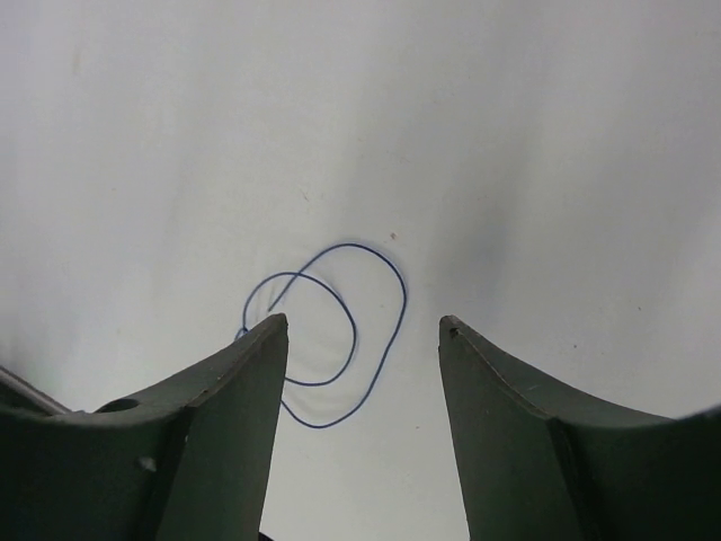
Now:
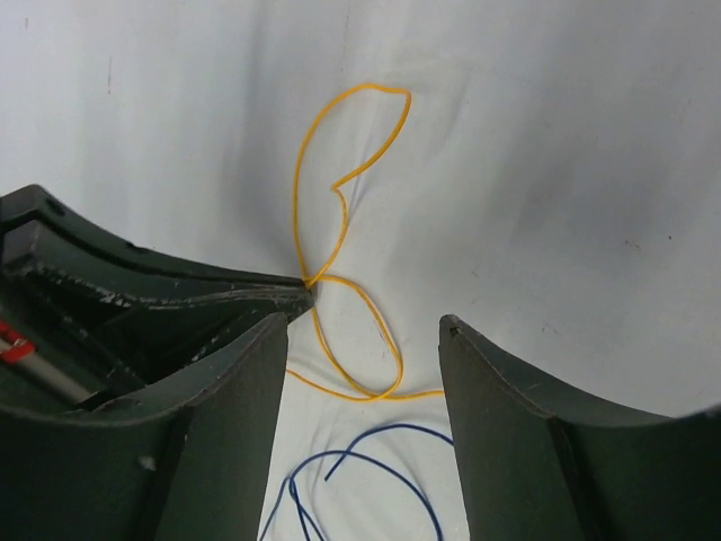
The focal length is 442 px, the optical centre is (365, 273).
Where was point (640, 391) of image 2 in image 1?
[455, 179]
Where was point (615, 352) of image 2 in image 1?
[441, 161]
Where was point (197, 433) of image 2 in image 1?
on the gripper
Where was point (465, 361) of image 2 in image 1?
on the gripper
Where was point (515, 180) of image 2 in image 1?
[379, 80]
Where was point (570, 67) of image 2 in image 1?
[400, 16]
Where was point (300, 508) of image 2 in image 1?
hidden
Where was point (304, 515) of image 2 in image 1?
hidden
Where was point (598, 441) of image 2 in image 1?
on the gripper
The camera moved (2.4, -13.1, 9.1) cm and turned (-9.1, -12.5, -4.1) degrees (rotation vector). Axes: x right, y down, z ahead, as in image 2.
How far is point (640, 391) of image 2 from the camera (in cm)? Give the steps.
Match in image 1: (455, 179)
Lens distortion: small
Corrected for the turn = (455, 179) rotated by (9.1, 12.5, 4.1) degrees = (580, 103)
Parallax in y = 103 − 391 = -288 px
Pixels from centre = 103 − 273 = -170 px
Depth = (focal length × move down − pixels from centre × move ahead) ÷ parallax = (442 × (-13.1) − (-170) × 9.1) ÷ (-288) = (-5790.2 − (-1547)) ÷ (-288) = -4243.2 ÷ (-288) = 14.7 cm
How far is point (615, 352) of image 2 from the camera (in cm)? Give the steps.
Match in image 1: (441, 161)
Lens distortion: small
Corrected for the turn = (441, 161) rotated by (9.1, 12.5, 4.1) degrees = (566, 82)
Parallax in y = 82 − 352 = -270 px
Pixels from centre = 82 − 273 = -191 px
Depth = (focal length × move down − pixels from centre × move ahead) ÷ parallax = (442 × (-13.1) − (-191) × 9.1) ÷ (-270) = (-5790.2 − (-1738.1)) ÷ (-270) = -4052.1 ÷ (-270) = 15.0 cm
